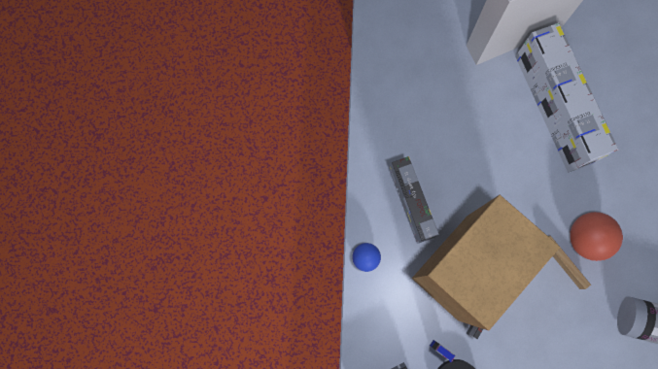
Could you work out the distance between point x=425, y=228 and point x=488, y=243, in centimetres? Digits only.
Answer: 15.0
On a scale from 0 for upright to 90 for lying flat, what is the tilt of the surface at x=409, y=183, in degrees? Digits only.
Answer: 90
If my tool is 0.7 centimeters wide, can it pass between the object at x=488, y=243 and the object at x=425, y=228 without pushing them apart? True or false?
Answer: true
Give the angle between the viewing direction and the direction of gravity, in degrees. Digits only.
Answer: 11
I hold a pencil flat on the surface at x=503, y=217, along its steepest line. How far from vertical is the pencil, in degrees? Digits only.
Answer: 90
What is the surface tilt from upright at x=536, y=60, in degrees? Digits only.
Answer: 0
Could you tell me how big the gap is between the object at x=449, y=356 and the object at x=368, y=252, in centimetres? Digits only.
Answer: 12.5
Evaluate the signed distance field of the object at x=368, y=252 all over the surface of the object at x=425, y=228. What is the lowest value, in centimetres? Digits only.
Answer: 5.5
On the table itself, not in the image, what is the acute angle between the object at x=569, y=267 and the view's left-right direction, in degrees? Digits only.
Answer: 53
